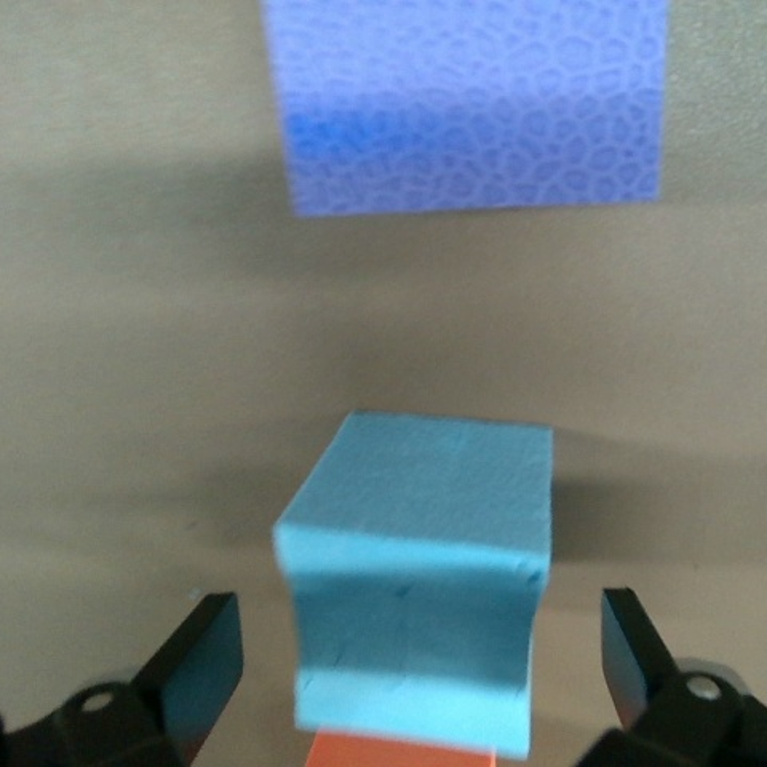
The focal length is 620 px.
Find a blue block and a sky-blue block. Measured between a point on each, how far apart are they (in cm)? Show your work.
Blue block: pixel (422, 104), depth ≈ 14.8 cm
Sky-blue block: pixel (416, 534), depth ≈ 13.7 cm
Offset across the image ≈ 10.1 cm
Depth offset = 14.8 - 13.7 = 1.1 cm
Total distance = √(offset across the image² + depth offset²) = √(10.1² + 1.1²) = 10.2 cm
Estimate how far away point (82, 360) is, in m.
0.190
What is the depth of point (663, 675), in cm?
11.4
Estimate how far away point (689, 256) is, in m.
0.156
